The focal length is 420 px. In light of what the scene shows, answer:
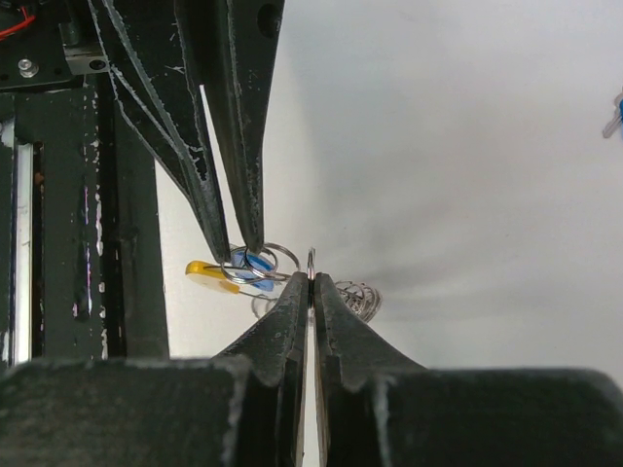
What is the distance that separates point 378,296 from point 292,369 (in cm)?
23.2

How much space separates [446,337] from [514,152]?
162 millimetres

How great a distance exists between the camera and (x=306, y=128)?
333mm

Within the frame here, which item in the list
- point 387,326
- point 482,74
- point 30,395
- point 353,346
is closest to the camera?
point 30,395

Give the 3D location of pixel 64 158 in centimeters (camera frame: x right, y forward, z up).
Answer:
(-18.6, 31.6, 5.7)

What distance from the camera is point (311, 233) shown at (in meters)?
0.309

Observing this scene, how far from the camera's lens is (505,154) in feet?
1.101

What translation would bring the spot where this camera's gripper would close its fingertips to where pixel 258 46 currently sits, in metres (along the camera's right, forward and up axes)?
(-0.016, -0.022, 0.074)

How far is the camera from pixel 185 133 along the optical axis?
0.129 meters

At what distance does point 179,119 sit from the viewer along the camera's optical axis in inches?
5.00

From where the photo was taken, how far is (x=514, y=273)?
1.010ft

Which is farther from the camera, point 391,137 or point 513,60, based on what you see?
point 513,60

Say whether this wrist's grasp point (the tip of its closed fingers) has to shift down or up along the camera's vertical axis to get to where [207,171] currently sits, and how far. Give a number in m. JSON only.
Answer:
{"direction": "up", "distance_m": 0.037}

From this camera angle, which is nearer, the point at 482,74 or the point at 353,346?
the point at 353,346

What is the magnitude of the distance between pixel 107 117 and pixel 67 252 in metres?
0.113

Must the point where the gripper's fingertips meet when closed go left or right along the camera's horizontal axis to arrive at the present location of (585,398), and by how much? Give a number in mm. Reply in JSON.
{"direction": "right", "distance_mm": 22}

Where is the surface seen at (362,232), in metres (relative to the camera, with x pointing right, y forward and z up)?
(0.038, 0.311, 0.001)

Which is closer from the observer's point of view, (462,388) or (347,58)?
(462,388)

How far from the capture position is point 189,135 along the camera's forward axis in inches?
5.12

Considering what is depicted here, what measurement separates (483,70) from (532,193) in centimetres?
11.6

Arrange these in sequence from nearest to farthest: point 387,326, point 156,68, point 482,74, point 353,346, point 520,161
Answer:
1. point 353,346
2. point 156,68
3. point 387,326
4. point 520,161
5. point 482,74

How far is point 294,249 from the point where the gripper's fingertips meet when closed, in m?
0.157

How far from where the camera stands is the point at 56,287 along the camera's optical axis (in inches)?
11.37

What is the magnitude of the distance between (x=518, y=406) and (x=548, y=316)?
31.4cm

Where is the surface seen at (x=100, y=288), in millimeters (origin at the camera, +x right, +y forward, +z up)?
(-146, 290, -38)

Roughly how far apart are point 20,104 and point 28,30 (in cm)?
6.4

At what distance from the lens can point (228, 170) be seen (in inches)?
5.80
